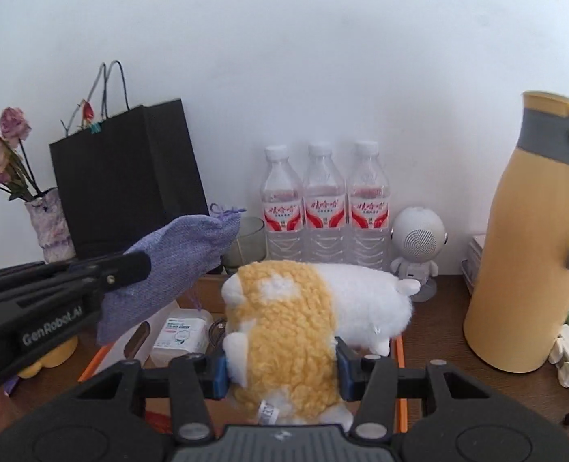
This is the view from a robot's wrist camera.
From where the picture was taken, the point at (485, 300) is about 29.6 cm away.
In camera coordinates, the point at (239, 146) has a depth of 46.4 cm.
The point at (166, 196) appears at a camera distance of 39.9 cm.
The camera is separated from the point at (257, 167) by 47.5 cm.
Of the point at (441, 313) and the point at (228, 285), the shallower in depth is the point at (228, 285).
